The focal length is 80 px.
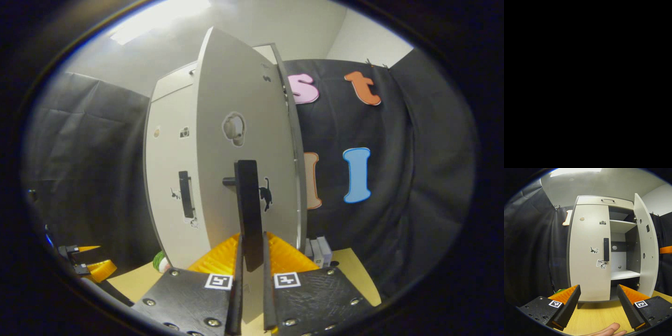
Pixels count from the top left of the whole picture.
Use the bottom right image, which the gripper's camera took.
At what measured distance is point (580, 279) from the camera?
0.412 m

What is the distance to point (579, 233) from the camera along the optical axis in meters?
0.429

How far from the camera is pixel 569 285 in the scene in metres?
0.409

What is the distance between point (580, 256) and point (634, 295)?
0.360 metres

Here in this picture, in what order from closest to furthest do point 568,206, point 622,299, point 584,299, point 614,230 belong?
point 622,299 → point 584,299 → point 614,230 → point 568,206

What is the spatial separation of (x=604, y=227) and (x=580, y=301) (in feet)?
1.907

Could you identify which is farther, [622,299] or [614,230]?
[614,230]

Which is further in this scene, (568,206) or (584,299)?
(568,206)

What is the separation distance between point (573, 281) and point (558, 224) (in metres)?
0.821

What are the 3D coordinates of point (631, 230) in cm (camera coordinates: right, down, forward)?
(37.8, -21.5, 54.8)

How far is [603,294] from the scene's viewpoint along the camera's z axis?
41.0 centimetres

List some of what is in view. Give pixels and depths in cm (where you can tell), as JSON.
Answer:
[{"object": "black handle", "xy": [606, 249], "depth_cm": 38.4}, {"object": "pale grey shoe cabinet", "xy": [603, 200], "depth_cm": 46.0}, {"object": "wooden table", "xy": [599, 317]}]

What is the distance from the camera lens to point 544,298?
7.2cm

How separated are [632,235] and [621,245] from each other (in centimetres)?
18.7

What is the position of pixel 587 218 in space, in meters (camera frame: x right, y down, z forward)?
(-0.010, -0.244, 0.440)

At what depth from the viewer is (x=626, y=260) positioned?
680 mm

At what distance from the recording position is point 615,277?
0.444m

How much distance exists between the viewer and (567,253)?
1.379 ft
